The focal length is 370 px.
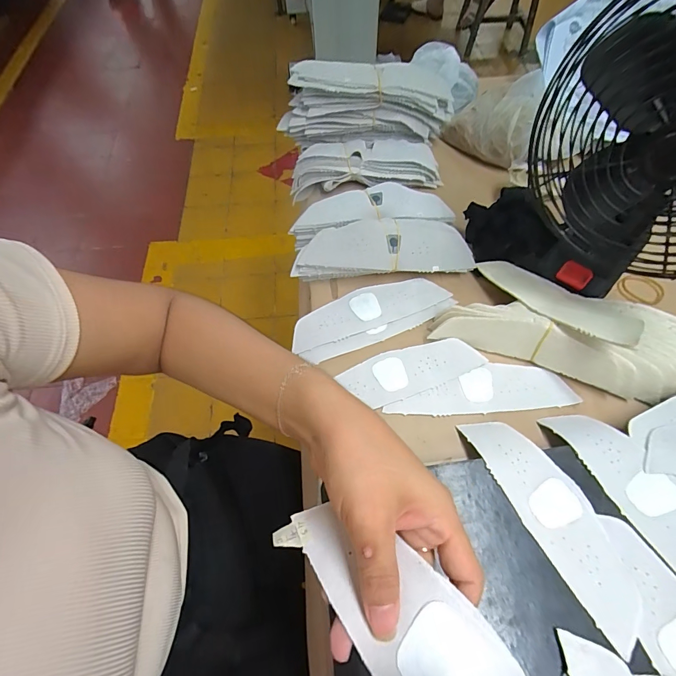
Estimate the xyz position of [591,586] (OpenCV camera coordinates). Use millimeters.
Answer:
(197, 194, 290)

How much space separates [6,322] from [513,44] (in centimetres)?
283.1

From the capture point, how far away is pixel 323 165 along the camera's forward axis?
517 mm

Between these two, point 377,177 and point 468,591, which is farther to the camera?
point 377,177

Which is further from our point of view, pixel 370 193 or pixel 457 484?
pixel 370 193

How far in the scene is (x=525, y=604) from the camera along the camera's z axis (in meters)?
0.288

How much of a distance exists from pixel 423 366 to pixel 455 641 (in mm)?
258

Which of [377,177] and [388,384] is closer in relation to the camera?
[388,384]

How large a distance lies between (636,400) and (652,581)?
0.167 metres

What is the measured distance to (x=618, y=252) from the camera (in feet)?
1.193

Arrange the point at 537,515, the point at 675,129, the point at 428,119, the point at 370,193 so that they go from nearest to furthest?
the point at 675,129 → the point at 537,515 → the point at 370,193 → the point at 428,119

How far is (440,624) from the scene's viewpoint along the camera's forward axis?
18.3 cm

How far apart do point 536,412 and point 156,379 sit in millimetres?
1168

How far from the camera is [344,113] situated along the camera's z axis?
525mm

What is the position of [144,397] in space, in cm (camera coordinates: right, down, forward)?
(-63.5, 19.4, 121.8)

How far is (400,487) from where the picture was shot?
0.194 meters

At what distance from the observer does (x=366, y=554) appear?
18.2 cm

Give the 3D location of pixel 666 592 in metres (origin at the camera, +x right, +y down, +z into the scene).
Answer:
(0.251, 0.195, 0.284)

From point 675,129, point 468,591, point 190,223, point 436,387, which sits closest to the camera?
point 468,591

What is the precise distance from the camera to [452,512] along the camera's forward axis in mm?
199

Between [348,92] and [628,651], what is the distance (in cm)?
63.7

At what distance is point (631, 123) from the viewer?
267 millimetres

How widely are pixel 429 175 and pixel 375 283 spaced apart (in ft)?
0.645
